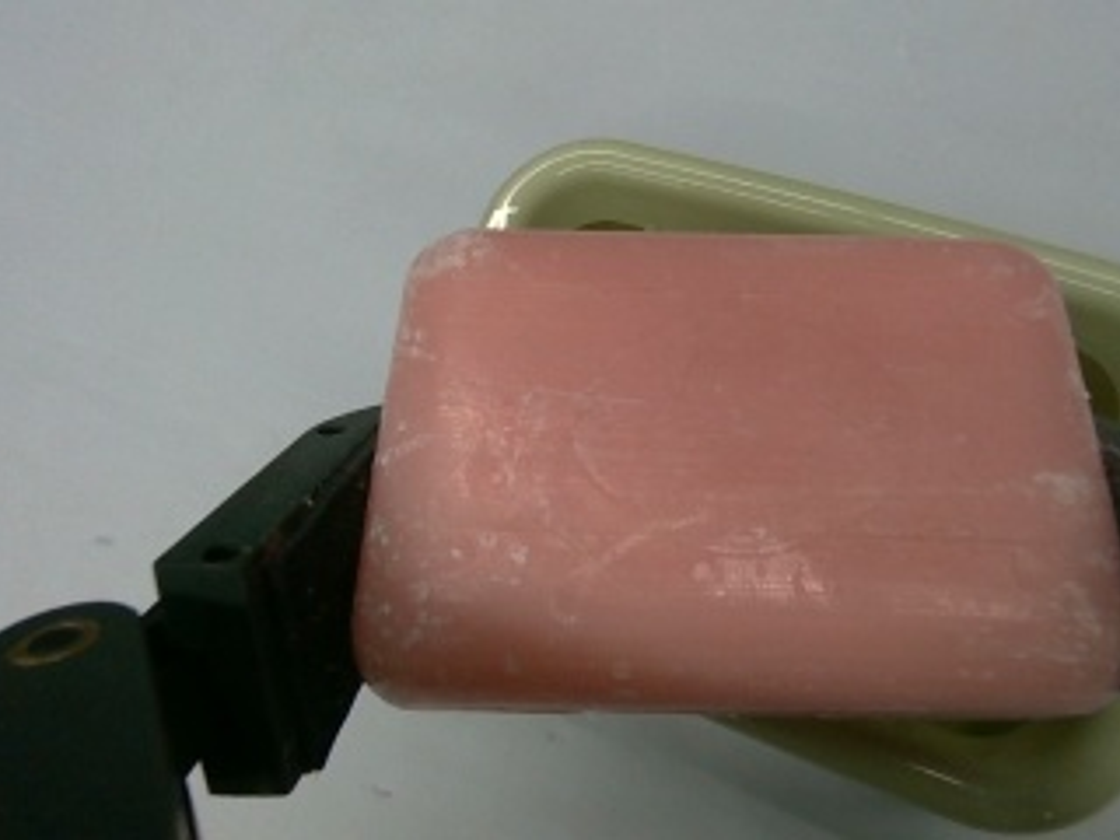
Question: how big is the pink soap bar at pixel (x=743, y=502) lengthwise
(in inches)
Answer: I'd say 2.8 inches.

